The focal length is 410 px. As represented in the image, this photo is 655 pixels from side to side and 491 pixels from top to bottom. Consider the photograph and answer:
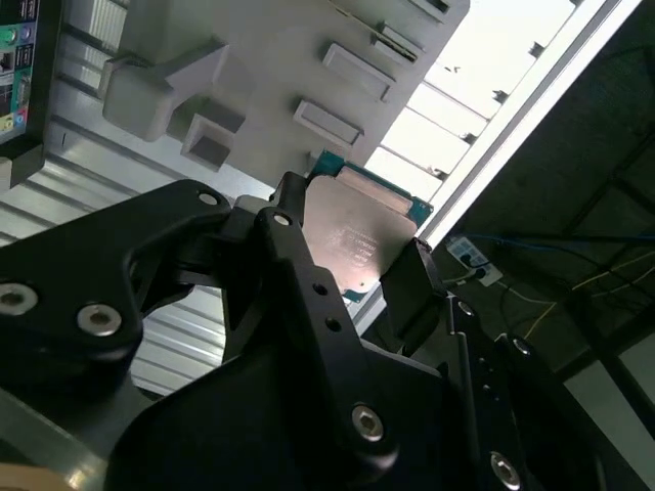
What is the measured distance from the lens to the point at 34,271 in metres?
0.06

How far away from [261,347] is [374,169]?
1.001 feet

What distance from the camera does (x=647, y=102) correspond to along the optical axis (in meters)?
1.09

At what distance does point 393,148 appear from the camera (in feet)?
1.16

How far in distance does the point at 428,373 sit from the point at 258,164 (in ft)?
0.99

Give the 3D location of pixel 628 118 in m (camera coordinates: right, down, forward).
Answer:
(0.842, -0.348, 1.112)

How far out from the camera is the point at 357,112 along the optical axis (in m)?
0.33

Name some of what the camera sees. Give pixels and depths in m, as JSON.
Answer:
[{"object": "cpu", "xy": [353, 231], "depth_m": 0.144}]

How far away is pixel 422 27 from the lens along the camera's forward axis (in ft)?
0.97

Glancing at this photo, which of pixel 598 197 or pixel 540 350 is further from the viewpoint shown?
pixel 540 350

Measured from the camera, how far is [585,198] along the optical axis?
1244 mm

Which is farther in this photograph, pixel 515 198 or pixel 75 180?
pixel 515 198

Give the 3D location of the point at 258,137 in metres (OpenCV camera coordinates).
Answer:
(-0.058, -0.091, 0.348)

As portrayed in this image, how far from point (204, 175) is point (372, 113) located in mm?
164

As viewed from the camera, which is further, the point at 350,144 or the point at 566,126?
the point at 566,126

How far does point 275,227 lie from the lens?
103mm

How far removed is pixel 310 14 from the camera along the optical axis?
295mm

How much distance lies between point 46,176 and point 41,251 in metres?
0.39
